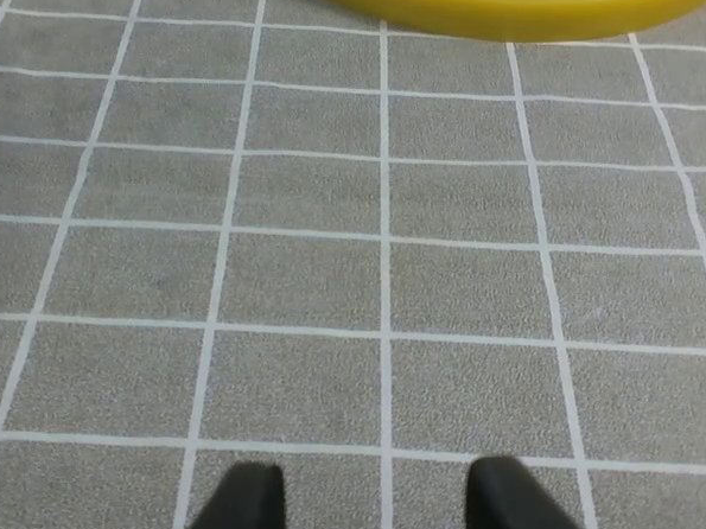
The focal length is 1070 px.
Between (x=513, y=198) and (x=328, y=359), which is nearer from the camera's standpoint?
(x=328, y=359)

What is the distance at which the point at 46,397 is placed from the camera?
0.272 m

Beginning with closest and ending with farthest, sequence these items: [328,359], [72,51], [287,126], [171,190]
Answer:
[328,359]
[171,190]
[287,126]
[72,51]

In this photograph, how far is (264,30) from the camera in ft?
1.328

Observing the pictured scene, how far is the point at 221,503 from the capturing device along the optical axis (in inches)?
3.98

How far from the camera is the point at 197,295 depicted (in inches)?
11.84

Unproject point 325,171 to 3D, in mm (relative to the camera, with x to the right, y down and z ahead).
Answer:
(-9, -30, 344)

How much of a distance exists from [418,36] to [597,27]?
6.8 centimetres

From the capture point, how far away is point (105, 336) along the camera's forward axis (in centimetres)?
28.8

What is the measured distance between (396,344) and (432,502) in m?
0.051

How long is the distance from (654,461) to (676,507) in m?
0.013

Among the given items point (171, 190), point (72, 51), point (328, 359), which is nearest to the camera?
point (328, 359)

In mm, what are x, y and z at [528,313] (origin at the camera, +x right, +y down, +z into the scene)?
(49, 14, 303)

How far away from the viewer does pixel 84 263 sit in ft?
1.011

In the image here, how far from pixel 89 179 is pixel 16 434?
0.327 feet

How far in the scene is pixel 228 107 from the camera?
36.7 centimetres

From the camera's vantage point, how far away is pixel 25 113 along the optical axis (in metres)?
0.359

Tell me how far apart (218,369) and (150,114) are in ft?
0.382

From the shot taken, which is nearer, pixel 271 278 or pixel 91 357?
pixel 91 357

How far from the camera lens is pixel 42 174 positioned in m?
0.336

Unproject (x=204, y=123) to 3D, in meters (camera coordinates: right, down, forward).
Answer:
(-0.050, -0.047, 0.360)

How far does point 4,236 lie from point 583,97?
202 mm

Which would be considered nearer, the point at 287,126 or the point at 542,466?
the point at 542,466
